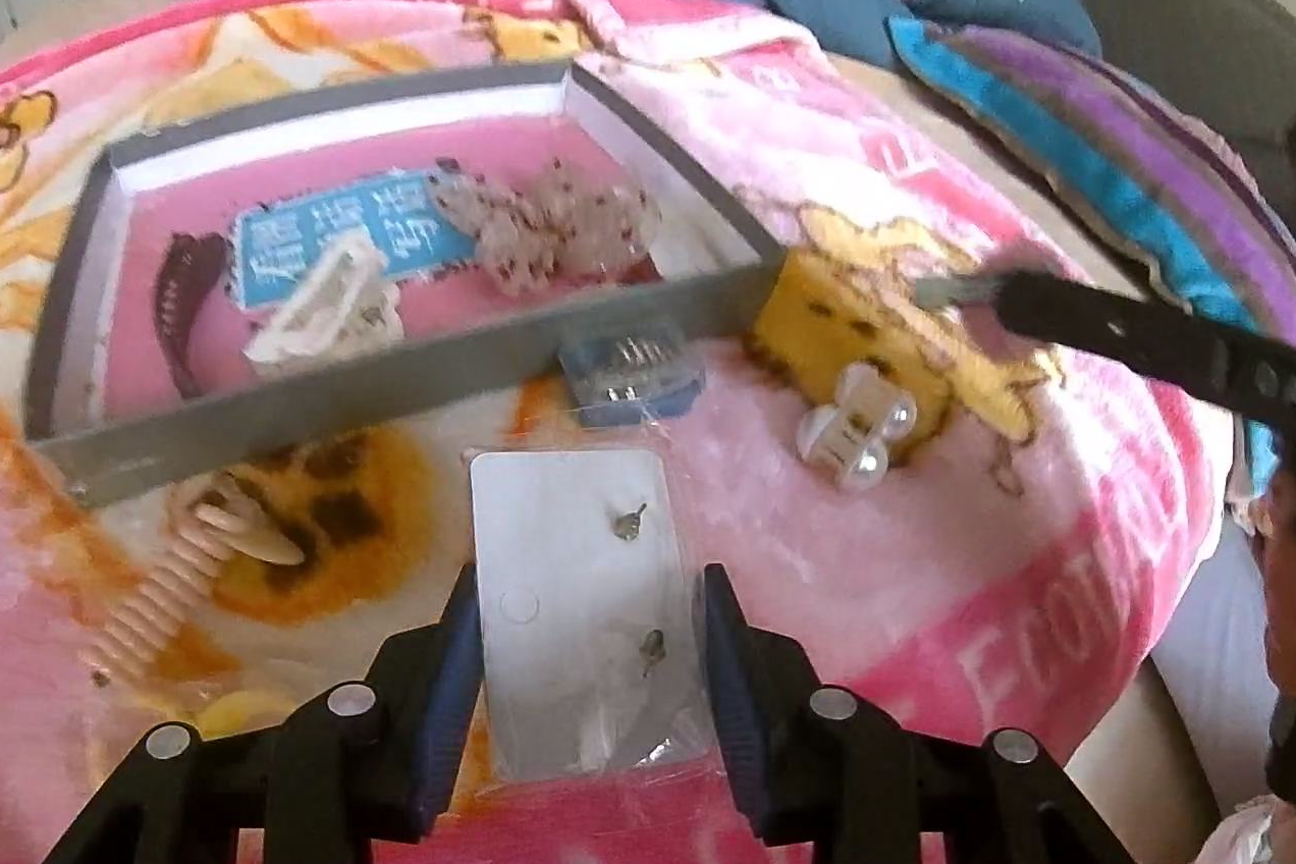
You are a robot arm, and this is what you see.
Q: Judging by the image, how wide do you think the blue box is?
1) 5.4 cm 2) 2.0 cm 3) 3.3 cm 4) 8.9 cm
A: 3) 3.3 cm
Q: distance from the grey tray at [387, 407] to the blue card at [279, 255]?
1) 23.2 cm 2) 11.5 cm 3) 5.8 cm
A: 2) 11.5 cm
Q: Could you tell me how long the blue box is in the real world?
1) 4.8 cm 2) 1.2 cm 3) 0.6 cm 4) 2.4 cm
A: 1) 4.8 cm
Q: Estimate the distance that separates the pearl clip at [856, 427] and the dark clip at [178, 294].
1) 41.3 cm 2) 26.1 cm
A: 2) 26.1 cm
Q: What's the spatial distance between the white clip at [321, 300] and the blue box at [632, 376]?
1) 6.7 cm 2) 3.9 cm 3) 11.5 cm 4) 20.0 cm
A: 3) 11.5 cm
